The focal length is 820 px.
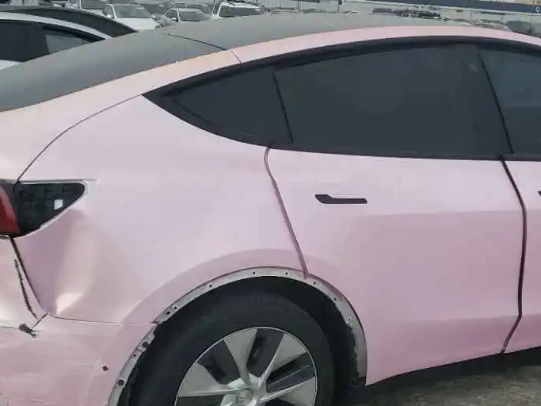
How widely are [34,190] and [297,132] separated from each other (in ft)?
2.97

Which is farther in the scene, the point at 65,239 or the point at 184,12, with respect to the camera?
the point at 184,12

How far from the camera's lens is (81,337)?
249 cm

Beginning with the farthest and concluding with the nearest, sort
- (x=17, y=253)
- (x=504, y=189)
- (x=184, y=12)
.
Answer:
(x=184, y=12), (x=504, y=189), (x=17, y=253)

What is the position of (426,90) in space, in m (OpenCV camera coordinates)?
(0.61, -0.44, 3.20)

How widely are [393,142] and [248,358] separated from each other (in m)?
0.97

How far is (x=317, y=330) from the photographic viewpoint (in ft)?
9.26

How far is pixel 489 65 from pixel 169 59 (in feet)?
4.29

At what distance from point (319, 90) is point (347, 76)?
5.7 inches

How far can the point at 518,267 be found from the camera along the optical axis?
323 cm

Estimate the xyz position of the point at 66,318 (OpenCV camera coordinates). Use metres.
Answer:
(-0.61, 0.35, 2.49)

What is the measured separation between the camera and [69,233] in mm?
2474

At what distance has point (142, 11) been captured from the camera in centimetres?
2867

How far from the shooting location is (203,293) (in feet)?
8.51

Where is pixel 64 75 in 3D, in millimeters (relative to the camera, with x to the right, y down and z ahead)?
(-728, -448, 3033)

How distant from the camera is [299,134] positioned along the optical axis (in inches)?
113

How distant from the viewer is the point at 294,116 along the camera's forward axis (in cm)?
290

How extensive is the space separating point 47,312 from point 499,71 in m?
2.03

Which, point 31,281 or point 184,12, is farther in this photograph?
point 184,12

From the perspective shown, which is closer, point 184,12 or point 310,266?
point 310,266

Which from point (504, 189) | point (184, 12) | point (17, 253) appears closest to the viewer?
point (17, 253)

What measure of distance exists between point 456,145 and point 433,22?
2.06 feet

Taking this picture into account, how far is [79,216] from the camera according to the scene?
2473 mm
